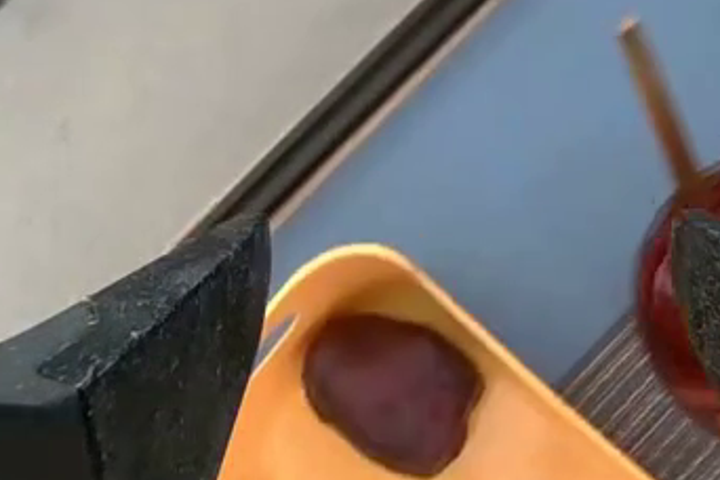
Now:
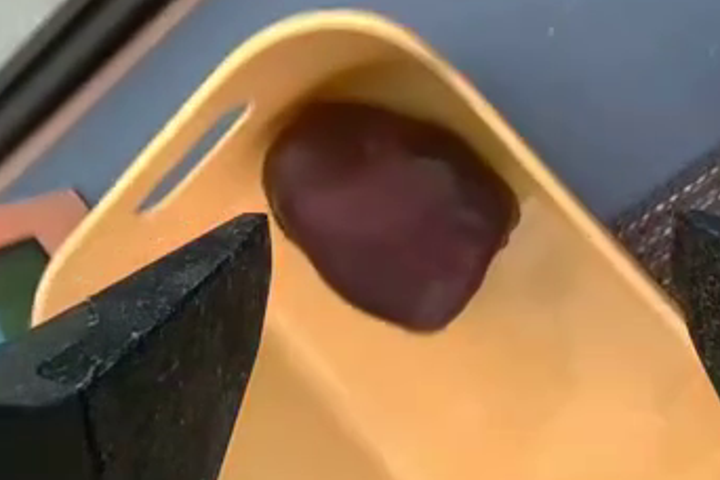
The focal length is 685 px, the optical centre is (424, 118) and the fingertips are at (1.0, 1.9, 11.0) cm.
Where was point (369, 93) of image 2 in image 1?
[377, 308]
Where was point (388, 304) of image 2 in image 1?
[395, 456]
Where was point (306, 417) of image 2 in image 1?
out of view
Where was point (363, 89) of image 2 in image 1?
[372, 305]
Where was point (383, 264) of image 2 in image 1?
[390, 423]
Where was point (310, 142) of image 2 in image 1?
[335, 342]
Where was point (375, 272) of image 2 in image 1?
[385, 431]
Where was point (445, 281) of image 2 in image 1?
[432, 434]
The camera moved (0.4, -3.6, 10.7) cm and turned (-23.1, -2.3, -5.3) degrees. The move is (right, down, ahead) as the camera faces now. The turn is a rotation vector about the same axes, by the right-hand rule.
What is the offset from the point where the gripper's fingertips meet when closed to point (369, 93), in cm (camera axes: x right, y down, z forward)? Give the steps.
Same point in image 1: (377, 308)
Lens distortion: small
Without the rotation = (377, 308) rotated by (23.1, 2.3, 5.3) degrees = (402, 23)
Disparity in y = 23 − 93 = -70 px
Pixels from centre = 23 − 118 = -95 px
Depth = (focal length × move down − pixels from centre × move ahead) ÷ disparity = (685 × (-3.6) − (-95) × 10.7) ÷ (-70) = (-2466 − (-1016.5)) ÷ (-70) = -1449.5 ÷ (-70) = 20.7 cm
Right of the camera = (x − centre x) × depth ÷ focal length = (369 − 424) × 20.7 ÷ 685 = -1.7 cm
Down from the camera = (y − centre y) × depth ÷ focal length = (93 − 118) × 20.7 ÷ 685 = -0.8 cm
Offset = (right, down, depth) − fingertips = (-1.7, -0.8, 20.7) − (1.0, 1.9, 11.0) = (-2.7, -2.7, 9.7) cm
Between the fingers? no
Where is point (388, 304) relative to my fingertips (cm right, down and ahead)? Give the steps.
Same point in image 1: (395, 456)
Lens distortion: small
Without the rotation = (395, 456) rotated by (23.1, 2.3, 5.3) degrees = (409, 154)
Disparity in y = 154 − 304 = -150 px
Pixels from centre = 154 − 118 = 36 px
Depth = (focal length × move down − pixels from centre × move ahead) ÷ disparity = (685 × (-3.6) − 36 × 10.7) ÷ (-150) = (-2466 − 385.2) ÷ (-150) = -2851.2 ÷ (-150) = 19.0 cm
Right of the camera = (x − centre x) × depth ÷ focal length = (388 − 424) × 19.0 ÷ 685 = -1.0 cm
Down from the camera = (y − centre y) × depth ÷ focal length = (304 − 118) × 19.0 ÷ 685 = 5.2 cm
Offset = (right, down, depth) − fingertips = (-1.0, 5.2, 19.0) − (1.0, 1.9, 11.0) = (-2.0, 3.3, 8.0) cm
Between the fingers? no
